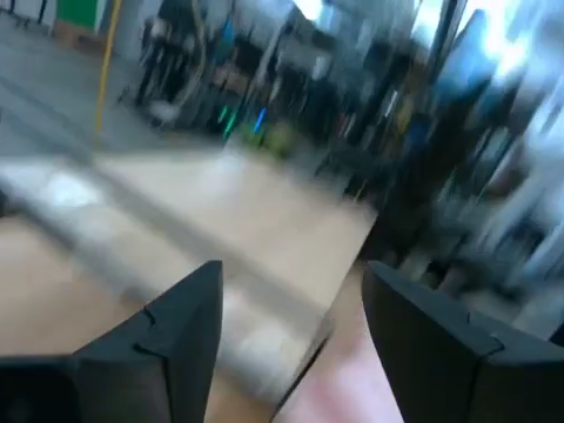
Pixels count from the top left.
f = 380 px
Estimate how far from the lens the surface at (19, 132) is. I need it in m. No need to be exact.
2.4
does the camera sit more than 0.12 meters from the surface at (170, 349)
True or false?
false
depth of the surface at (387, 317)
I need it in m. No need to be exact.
0.1
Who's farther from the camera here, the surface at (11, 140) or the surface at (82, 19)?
surface at (82, 19)
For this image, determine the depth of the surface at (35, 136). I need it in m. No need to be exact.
2.4
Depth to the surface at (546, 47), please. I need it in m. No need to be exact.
2.5
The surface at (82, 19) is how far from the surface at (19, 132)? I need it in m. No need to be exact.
3.0
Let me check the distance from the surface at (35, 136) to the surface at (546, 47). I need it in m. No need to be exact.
3.4
